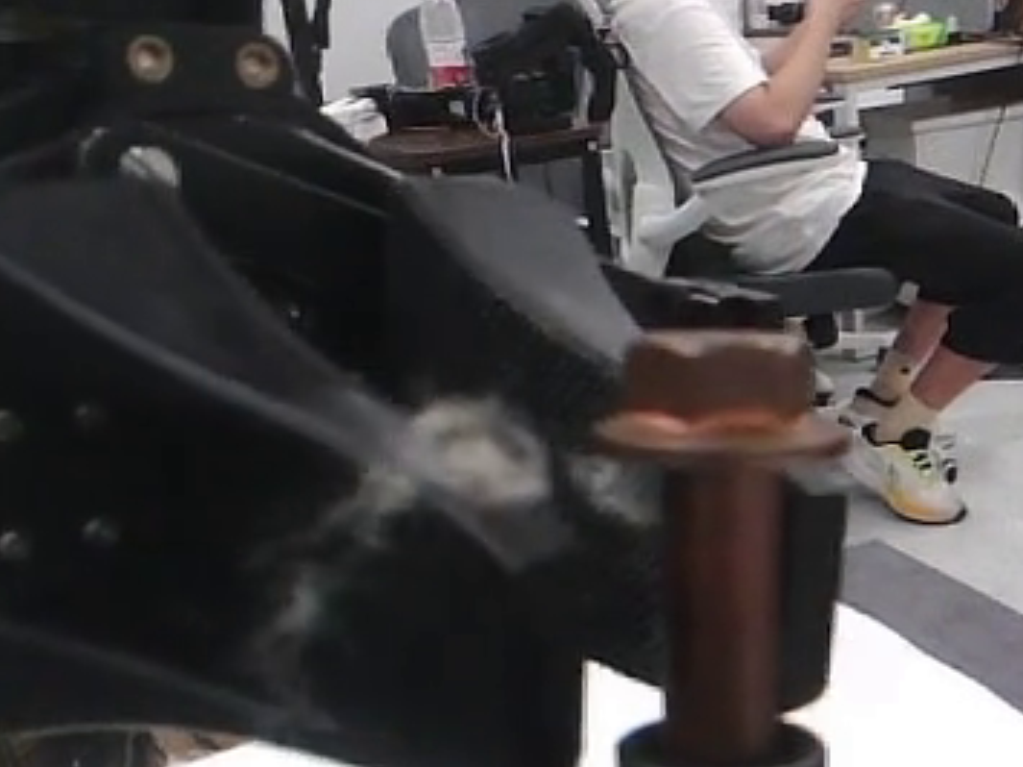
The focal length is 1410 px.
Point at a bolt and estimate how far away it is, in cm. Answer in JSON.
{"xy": [718, 402], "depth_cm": 10.2}
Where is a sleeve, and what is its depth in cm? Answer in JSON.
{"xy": [698, 67], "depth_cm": 235.9}
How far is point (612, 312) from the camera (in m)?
0.147
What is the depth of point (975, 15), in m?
3.570
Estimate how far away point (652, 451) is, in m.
0.102
